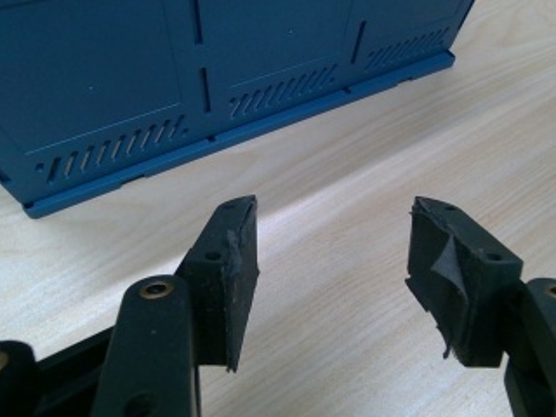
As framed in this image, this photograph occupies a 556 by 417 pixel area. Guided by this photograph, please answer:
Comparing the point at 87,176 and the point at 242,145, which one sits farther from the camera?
the point at 242,145

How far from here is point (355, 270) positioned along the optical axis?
0.162 m

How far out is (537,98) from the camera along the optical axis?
22.9 centimetres

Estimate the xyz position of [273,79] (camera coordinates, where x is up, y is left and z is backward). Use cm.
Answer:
(6.1, 0.2, -17.7)

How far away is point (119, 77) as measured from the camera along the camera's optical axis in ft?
0.452

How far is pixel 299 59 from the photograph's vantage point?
0.577 feet

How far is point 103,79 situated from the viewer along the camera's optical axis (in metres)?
0.135

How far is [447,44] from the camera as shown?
9.08 inches

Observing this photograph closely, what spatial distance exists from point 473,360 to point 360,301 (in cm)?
7.8

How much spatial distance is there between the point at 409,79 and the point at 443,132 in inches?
1.68

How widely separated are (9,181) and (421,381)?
0.573 feet

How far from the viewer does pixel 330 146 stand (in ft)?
0.645

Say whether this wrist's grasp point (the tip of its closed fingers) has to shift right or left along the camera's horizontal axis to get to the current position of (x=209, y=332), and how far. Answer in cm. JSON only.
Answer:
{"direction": "left", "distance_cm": 3.1}

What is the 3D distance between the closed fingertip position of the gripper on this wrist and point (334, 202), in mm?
68

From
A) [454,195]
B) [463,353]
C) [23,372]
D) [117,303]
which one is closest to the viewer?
[23,372]

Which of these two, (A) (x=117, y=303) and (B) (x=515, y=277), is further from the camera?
(A) (x=117, y=303)

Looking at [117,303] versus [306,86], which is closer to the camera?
[117,303]

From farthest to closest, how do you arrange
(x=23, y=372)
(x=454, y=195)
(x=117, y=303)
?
(x=454, y=195) > (x=117, y=303) > (x=23, y=372)

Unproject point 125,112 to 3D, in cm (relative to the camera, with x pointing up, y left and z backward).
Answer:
(3.8, 5.9, -15.1)

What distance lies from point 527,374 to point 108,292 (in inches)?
5.54

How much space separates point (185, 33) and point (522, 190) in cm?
17.8

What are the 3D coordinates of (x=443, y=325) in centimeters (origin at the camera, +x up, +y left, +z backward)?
(-2.8, -3.9, -8.7)

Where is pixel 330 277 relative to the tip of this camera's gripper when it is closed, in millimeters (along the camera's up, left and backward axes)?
(-22, -6, -47)

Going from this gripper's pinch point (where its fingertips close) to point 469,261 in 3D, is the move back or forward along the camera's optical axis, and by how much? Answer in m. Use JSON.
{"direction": "back", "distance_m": 0.037}

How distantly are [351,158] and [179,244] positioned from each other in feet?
0.310

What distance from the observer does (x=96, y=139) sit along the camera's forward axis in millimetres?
154

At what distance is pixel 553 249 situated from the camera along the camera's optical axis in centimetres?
17.3
